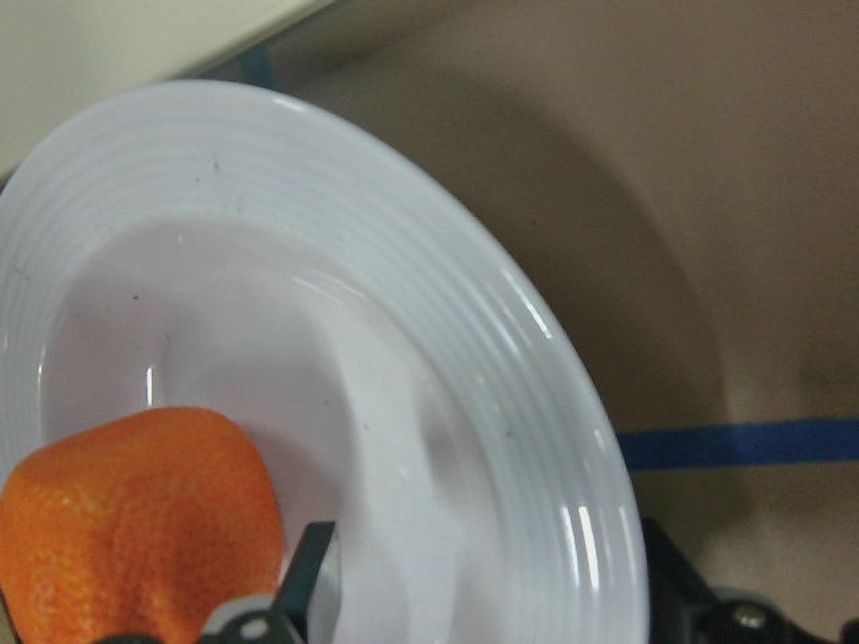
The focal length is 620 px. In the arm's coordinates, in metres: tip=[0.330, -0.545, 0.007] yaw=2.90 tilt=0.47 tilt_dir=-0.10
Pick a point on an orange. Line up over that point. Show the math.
Orange: pixel (141, 522)
Spot straight below the gripper: (478, 546)
Gap right in the image: about -0.062 m
Gap up in the image: about 0.017 m
Image right, in the arm's axes = (cos(yaw), sin(yaw)) = (cos(2.90), sin(2.90)) = (-0.971, 0.239)
Image up, in the arm's axes = (-sin(yaw), cos(yaw)) = (-0.239, -0.971)
Move = gap right * image right + gap up * image up = -0.062 * (-0.971, 0.239) + 0.017 * (-0.239, -0.971) = (0.056, -0.031) m
New position = tip + move = (0.330, -0.545) + (0.056, -0.031) = (0.386, -0.576) m
Length of the move = sqrt(0.056^2 + (-0.031)^2) = 0.064 m
Lined up before moving (within 0.02 m)? 0.064 >= 0.02, so no
